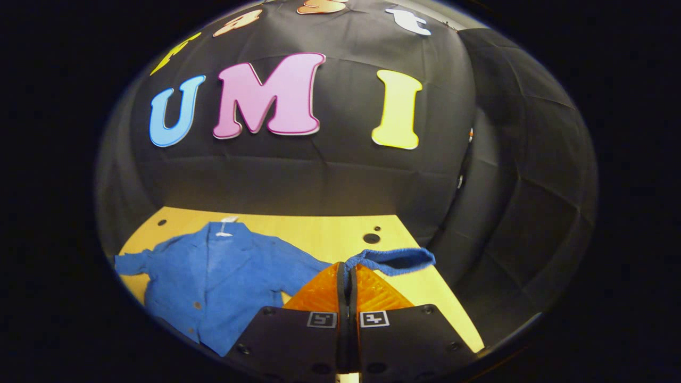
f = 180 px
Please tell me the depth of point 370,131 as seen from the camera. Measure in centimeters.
46.3 cm
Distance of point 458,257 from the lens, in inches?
23.2 in
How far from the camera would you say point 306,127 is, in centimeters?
42.9 cm
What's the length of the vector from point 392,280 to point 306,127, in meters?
0.483 m
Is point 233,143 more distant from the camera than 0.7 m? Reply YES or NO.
NO
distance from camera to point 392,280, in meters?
0.318 m
